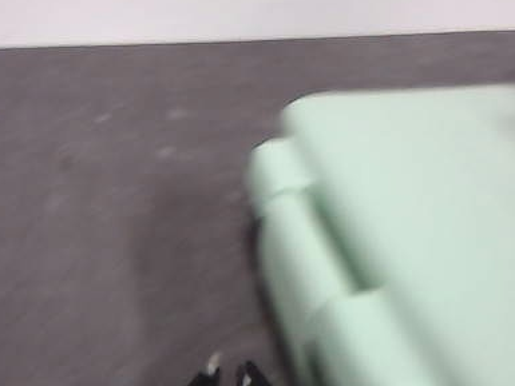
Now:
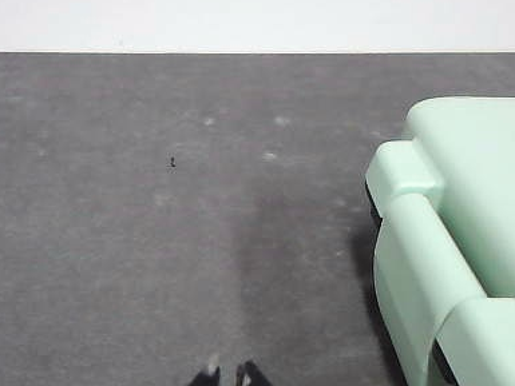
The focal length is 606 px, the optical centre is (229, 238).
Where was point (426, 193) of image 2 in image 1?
[301, 192]
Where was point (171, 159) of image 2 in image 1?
[64, 161]
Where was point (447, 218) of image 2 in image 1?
[323, 214]
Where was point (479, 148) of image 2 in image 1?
[348, 147]
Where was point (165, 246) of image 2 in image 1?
[59, 254]
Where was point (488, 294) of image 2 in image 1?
[357, 287]
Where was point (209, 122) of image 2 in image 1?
[102, 119]
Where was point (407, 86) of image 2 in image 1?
[297, 73]
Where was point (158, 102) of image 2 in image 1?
[49, 99]
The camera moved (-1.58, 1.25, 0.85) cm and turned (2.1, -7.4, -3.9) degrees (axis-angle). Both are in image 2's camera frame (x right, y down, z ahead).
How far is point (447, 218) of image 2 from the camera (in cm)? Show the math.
Match in image 1: (323, 214)
Lens distortion: small
Without the rotation = (323, 214) rotated by (-2.1, 7.4, 3.9) degrees = (406, 245)
Parallax in x = 406 − 447 = -41 px
Pixels from centre = 406 − 229 = 177 px
Depth = (focal length × move right − pixels from centre × move ahead) / parallax = (606 × (-1.58) − 177 × 0.85) / (-41) = (-957.48 − 150.45) / (-41) = -1107.93 / (-41) = 27.0 cm
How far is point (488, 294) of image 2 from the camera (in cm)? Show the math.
Match in image 1: (357, 287)
Lens distortion: small
Without the rotation = (357, 287) rotated by (-2.1, 7.4, 3.9) degrees = (438, 323)
Parallax in x = 438 − 488 = -50 px
Pixels from centre = 438 − 229 = 209 px
Depth = (focal length × move right − pixels from centre × move ahead) / parallax = (606 × (-1.58) − 209 × 0.85) / (-50) = (-957.48 − 177.65) / (-50) = -1135.13 / (-50) = 22.7 cm
